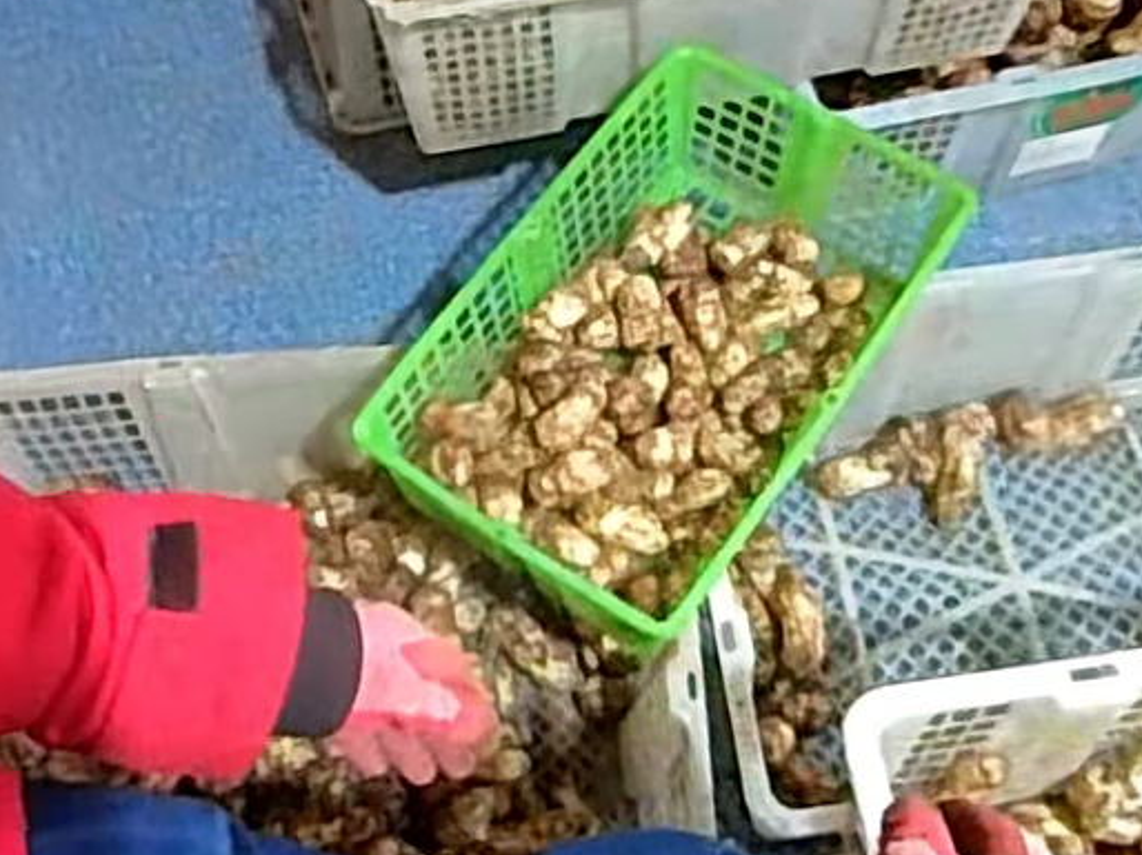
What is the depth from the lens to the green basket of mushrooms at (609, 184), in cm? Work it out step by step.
Edges: (827, 109), (492, 562)
Real size parallel to the image plane: about 33.4 cm
Size in the image = sqrt((827 - 492)^2 + (562 - 109)^2) = 563 px
Focal length: about 1410 px
Distance = focal length * real size / size in the image = 1410 * 33.4 / 563 = 83.6 cm
